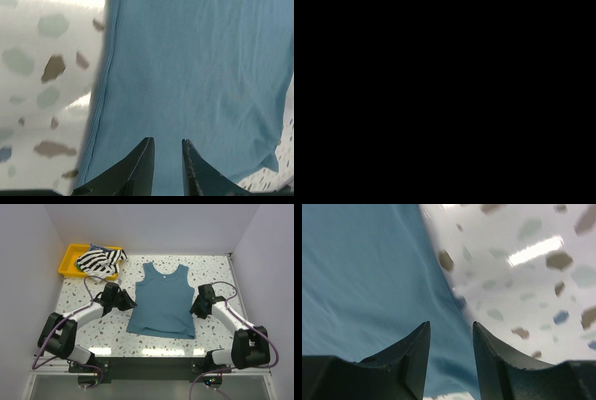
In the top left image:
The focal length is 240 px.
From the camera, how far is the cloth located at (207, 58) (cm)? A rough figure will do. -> 26 centimeters
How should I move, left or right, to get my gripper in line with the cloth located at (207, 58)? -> Right
